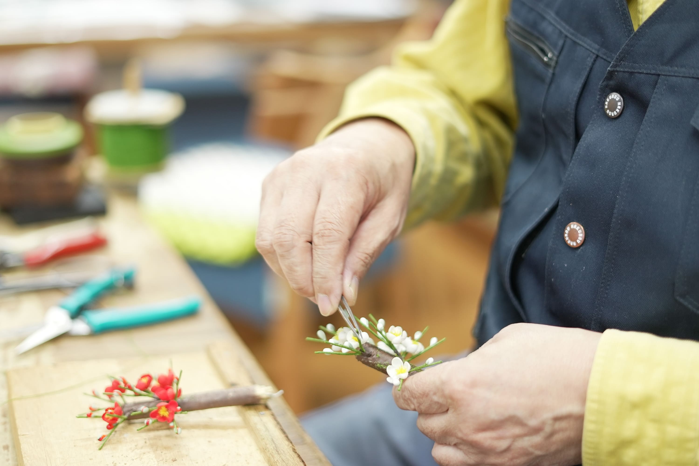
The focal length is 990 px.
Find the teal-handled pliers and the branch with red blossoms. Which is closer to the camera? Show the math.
Teal-handled pliers: at (104, 318), depth ≈ 78.8 cm
Branch with red blossoms: at (165, 401), depth ≈ 67.2 cm
Compare the depths: 67.2 < 78.8
Answer: branch with red blossoms
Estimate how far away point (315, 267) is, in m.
0.708
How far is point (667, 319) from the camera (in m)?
0.673
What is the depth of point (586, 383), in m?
0.623
